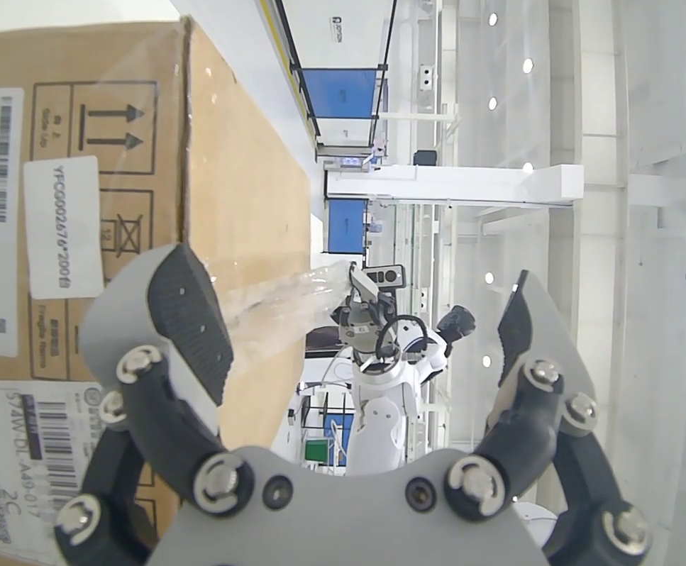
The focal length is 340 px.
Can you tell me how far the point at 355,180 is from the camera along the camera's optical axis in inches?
254.02

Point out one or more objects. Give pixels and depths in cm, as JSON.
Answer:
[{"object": "box", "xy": [25, 200], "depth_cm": 11.6}]

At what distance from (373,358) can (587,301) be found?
22.462 feet

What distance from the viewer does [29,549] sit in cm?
13.3

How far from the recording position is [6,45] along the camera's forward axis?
0.109 meters

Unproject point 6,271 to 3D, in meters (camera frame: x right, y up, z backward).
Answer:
(-0.123, 0.004, -0.120)

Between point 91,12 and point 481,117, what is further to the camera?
point 481,117

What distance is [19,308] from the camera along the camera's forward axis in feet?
0.397

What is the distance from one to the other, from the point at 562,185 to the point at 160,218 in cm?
783.1

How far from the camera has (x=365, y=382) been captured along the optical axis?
1.568 ft

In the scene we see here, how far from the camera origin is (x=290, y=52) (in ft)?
11.232

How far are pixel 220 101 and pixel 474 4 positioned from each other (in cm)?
841.0

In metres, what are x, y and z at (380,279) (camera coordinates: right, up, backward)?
(0.055, 0.005, -0.491)

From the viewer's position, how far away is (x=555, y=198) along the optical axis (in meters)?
6.475

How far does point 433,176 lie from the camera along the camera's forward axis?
6403 millimetres

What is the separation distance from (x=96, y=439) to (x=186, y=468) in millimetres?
91

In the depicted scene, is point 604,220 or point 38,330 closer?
point 38,330

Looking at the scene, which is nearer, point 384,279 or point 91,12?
point 91,12
